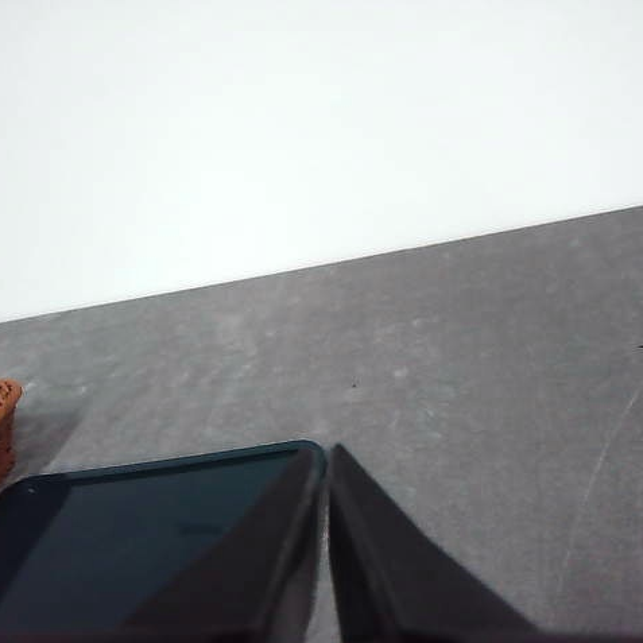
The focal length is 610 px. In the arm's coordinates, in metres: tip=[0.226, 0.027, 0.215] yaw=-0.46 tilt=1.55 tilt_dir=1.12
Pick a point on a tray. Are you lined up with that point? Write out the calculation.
Tray: at (107, 538)
Spot straight below the gripper: below the image
Error right in the image ≈ -0.202 m
Error up in the image ≈ 0.225 m
Image right, in the arm's axes = (cos(yaw), sin(yaw)) = (cos(-0.46), sin(-0.46)) = (0.896, -0.444)
Image up, in the arm's axes = (-sin(yaw), cos(yaw)) = (0.444, 0.896)
Move = error right × image right + error up × image up = -0.202 × (0.896, -0.444) + 0.225 × (0.444, 0.896) = (-0.081, 0.291) m
New position = tip + move = (0.226, 0.027) + (-0.081, 0.291) = (0.145, 0.318) m
Length of the move = √((-0.081)² + 0.291²) = 0.302 m
Lined up (within 0.02 m)? 0.302 ≥ 0.02, so no
